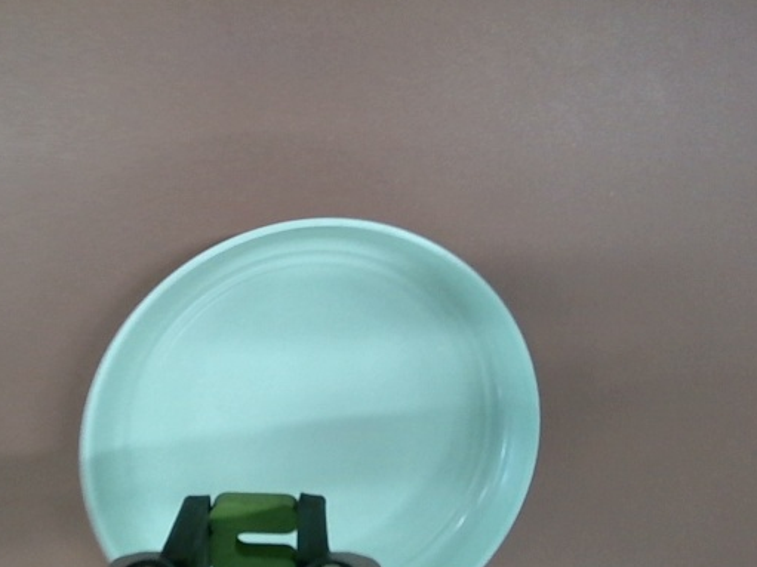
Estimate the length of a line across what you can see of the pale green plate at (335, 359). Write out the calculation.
Physical span: about 19.2 cm
Opposite edges: (96, 374), (538, 422)
Span in the image = sqrt((538 - 96)^2 + (422 - 374)^2) = 445 px
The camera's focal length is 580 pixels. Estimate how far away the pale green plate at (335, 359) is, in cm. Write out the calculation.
Distance from the camera = focal length * physical span / span in the image = 580 * 19.2 / 445 = 25.0 cm
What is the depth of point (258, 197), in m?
0.244
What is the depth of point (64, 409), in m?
0.248
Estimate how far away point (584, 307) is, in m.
0.276
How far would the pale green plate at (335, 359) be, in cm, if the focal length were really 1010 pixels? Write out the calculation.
Distance from the camera = focal length * physical span / span in the image = 1010 * 19.2 / 445 = 43.6 cm
